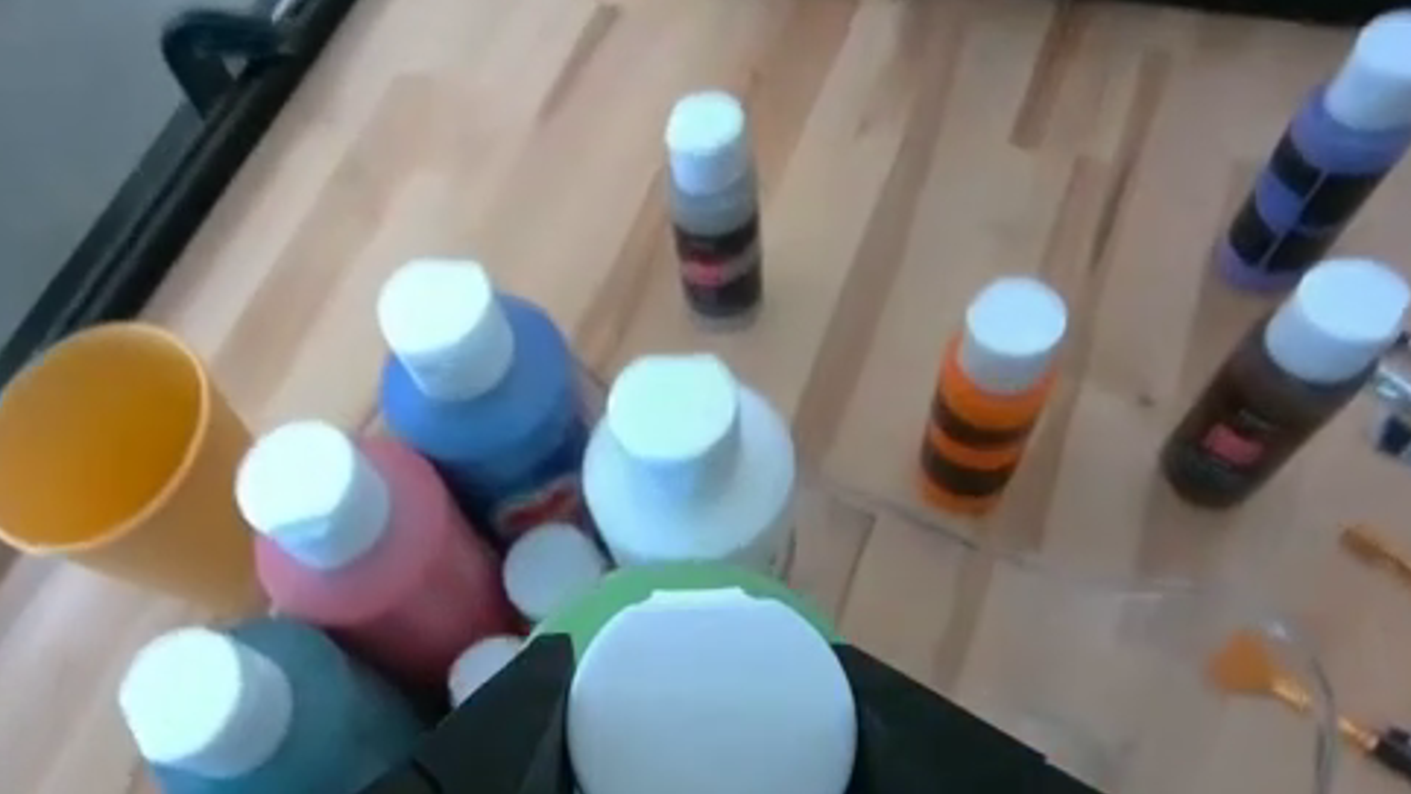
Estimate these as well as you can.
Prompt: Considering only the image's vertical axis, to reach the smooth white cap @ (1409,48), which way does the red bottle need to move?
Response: up

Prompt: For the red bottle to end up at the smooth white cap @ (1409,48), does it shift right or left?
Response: right

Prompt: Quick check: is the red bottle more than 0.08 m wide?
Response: no

